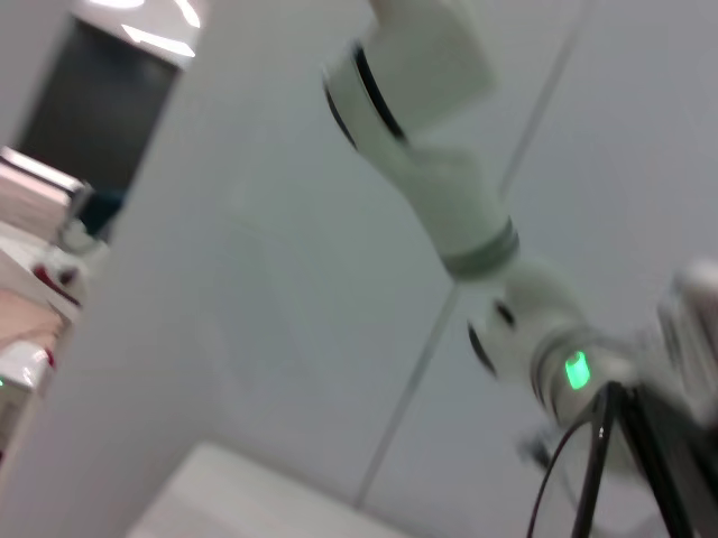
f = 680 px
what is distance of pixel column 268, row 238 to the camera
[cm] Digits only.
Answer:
68.8
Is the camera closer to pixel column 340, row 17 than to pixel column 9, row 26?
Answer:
yes
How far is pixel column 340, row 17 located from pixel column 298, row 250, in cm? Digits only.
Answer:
23.2
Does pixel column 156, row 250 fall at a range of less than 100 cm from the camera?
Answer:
yes
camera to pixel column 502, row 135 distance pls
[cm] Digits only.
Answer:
69.3
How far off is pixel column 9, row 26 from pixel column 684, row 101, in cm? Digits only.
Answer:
195.1
